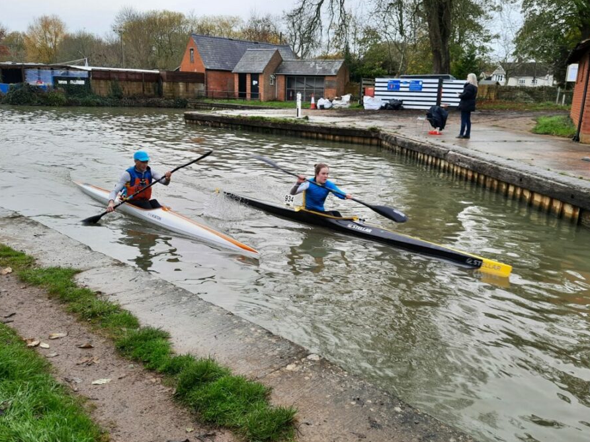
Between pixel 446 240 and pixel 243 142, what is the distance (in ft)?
43.7

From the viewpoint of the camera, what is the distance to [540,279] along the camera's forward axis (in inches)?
248

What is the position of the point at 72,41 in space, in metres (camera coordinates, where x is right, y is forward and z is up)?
(-30.52, 68.80, 24.71)

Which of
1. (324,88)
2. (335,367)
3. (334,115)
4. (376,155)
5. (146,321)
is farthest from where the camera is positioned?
(324,88)

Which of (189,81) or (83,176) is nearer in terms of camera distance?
(83,176)

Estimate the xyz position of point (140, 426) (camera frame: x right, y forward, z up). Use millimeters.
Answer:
(-875, 2834, -1167)

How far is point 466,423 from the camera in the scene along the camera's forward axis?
11.6ft

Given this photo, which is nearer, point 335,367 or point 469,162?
point 335,367

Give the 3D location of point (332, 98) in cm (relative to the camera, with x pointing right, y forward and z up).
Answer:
(289, 3801, 944)

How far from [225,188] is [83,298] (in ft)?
23.1

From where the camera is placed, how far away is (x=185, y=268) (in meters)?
6.59

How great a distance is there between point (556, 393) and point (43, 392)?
3745mm

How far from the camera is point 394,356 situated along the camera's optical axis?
14.5ft

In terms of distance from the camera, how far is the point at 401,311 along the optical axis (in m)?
5.34

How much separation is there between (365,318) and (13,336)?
10.4 ft

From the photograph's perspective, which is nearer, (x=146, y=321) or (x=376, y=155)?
(x=146, y=321)

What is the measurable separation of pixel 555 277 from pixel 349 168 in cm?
856

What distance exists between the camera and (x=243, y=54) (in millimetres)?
48260

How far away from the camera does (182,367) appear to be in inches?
133

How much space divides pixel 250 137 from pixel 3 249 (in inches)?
636

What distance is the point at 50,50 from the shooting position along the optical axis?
224ft

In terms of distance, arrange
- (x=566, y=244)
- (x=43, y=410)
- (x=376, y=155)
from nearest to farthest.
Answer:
(x=43, y=410)
(x=566, y=244)
(x=376, y=155)

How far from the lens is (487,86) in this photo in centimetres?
3212
